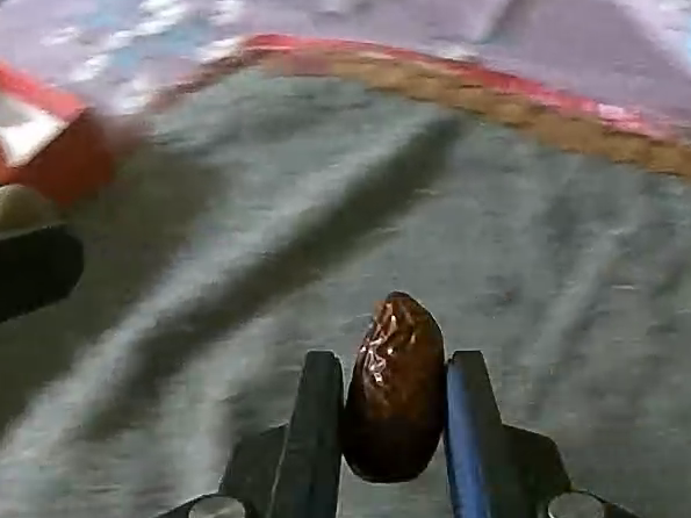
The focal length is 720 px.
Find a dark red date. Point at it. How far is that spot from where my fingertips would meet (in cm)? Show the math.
Where the fingertips would meet: pixel (384, 392), depth ≈ 12.9 cm
Dark red date: pixel (396, 387), depth ≈ 11.2 cm
Ahead = object depth - fingertip depth = 11.2 - 12.9 = -1.7 cm
Right of the fingertips ≈ 0.2 cm
Down from the fingertips ≈ -0.6 cm
Total distance = √(ahead² + right² + down²) = √((-1.7)² + 0.2² + (-0.6)²) = 1.8 cm
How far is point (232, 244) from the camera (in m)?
0.230
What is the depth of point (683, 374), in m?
0.172
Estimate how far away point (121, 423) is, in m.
0.190
